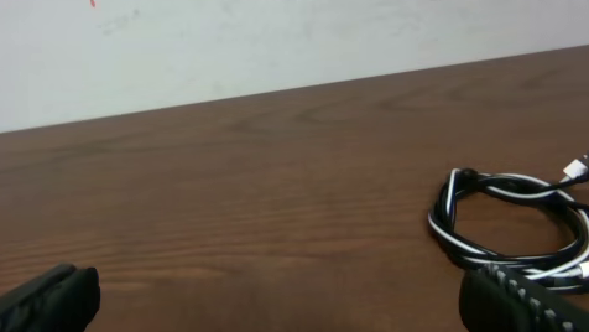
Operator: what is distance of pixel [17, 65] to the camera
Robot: 54.5 centimetres
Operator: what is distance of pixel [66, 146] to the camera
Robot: 53.8 centimetres
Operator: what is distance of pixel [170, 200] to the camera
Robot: 41.5 centimetres
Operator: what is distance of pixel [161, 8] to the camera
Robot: 52.8 centimetres
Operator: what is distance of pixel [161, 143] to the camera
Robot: 51.6 centimetres
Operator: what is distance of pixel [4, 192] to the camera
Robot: 45.7 centimetres
